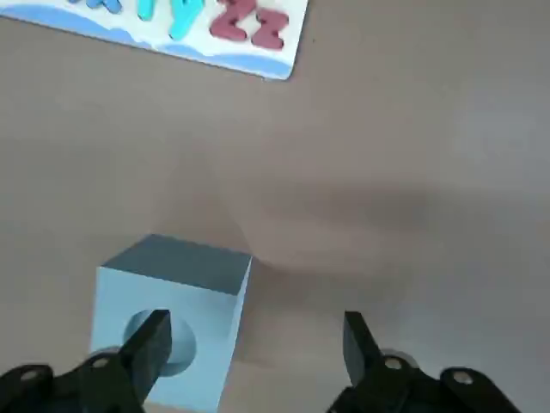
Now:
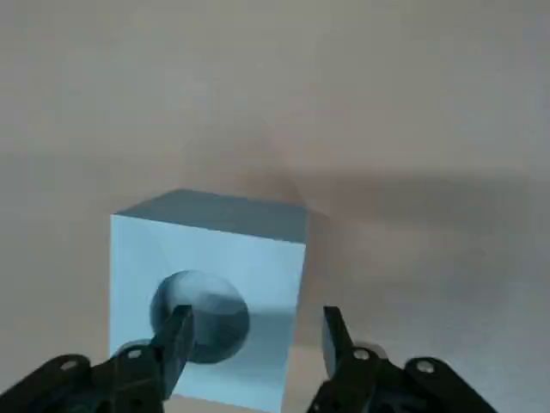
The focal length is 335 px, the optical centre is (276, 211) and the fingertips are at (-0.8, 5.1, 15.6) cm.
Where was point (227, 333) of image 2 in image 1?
[180, 354]
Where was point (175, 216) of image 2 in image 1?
[147, 266]
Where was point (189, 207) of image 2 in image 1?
[158, 257]
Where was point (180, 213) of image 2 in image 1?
[151, 264]
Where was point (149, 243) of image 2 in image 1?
[126, 288]
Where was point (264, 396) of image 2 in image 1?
[205, 401]
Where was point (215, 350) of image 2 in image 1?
[171, 366]
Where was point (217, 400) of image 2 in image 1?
[170, 404]
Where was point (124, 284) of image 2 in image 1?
[104, 316]
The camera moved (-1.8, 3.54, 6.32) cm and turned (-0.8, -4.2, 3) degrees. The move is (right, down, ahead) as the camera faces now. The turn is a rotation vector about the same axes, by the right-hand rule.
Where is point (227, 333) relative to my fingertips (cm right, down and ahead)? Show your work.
Match in image 1: (180, 354)
Lens distortion: small, but the parallax is too slight for a reliable depth
Depth by eye: about 16.8 cm
Right of the camera = (x - centre x) * depth / focal length = (227 - 276) * 16.8 / 335 = -2.5 cm
Down from the camera = (y - centre y) * depth / focal length = (333 - 211) * 16.8 / 335 = 6.1 cm
From the fingertips = (right, down, depth) - fingertips = (-2.5, 6.1, 16.8) - (-0.8, 5.1, 15.6) = (-1.7, 1.0, 1.2) cm
Between the fingers? maybe
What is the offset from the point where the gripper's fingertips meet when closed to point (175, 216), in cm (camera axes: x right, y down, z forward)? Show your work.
Match in image 1: (147, 266)
Lens distortion: small
Without the rotation = (147, 266) rotated by (0.8, 4.2, -3) degrees = (178, 266)
Shift in y = 266 - 216 = 50 px
Pixels from centre = 266 - 211 = 55 px
Depth = (focal length * move down - pixels from centre * move ahead) / shift = (335 * 3.54 - 55 * 6.32) / 50 = (1185.9 - 347.6) / 50 = 838.3 / 50 = 16.8 cm
Right of the camera = (x - centre x) * depth / focal length = (175 - 276) * 16.8 / 335 = -5.1 cm
Down from the camera = (y - centre y) * depth / focal length = (216 - 211) * 16.8 / 335 = 0.3 cm
From the fingertips = (right, down, depth) - fingertips = (-5.1, 0.3, 16.8) - (-0.8, 5.1, 15.6) = (-4.3, -4.8, 1.2) cm
Between the fingers? no
